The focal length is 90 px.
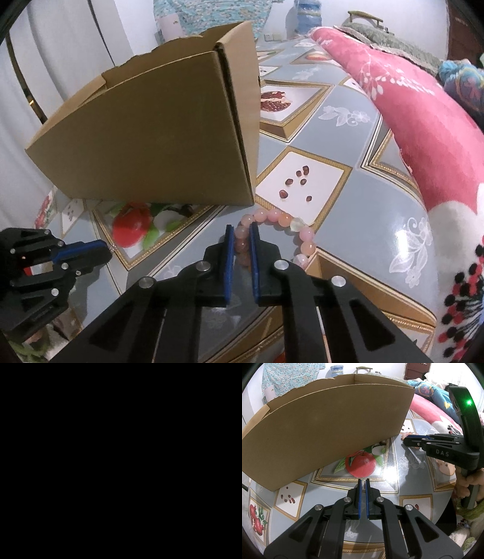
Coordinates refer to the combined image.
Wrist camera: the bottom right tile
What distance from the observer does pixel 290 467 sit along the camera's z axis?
9.8 cm

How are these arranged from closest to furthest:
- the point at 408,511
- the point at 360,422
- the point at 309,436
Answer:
the point at 408,511 → the point at 309,436 → the point at 360,422

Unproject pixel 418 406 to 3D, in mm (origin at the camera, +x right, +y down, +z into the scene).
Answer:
(218, -211, 276)

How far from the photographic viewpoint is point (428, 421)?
250mm

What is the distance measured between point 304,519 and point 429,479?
0.623 feet

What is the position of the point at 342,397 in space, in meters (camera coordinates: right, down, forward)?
(-0.019, -0.058, 0.071)

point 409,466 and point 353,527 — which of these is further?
point 409,466

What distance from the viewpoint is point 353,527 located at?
0.315 feet

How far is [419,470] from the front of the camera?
0.149 meters

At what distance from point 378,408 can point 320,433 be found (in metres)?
0.077

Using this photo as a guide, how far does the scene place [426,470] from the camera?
0.149 m

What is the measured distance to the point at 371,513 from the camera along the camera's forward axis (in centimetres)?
6.8

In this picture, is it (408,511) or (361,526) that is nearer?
(408,511)

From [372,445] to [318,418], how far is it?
0.385 feet

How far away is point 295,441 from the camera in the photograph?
7.9 cm

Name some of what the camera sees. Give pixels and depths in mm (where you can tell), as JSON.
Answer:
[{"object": "open cardboard box", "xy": [327, 426], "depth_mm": 89}, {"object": "glossy fruit-print cloth", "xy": [394, 468], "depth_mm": 149}, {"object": "water jug", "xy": [336, 369]}]

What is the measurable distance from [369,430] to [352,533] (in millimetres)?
148
